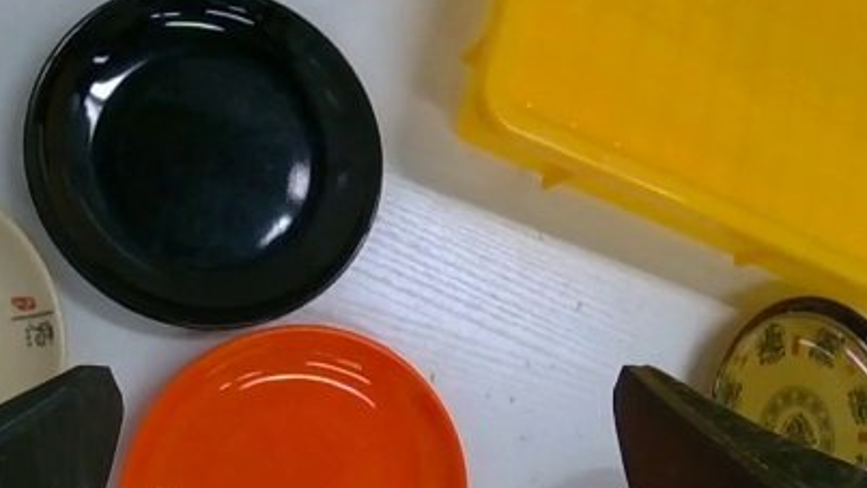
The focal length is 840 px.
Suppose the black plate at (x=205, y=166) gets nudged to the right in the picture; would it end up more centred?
Yes.

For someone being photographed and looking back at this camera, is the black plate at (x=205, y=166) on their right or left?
Right.

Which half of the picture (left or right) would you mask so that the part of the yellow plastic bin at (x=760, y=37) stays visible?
Left.

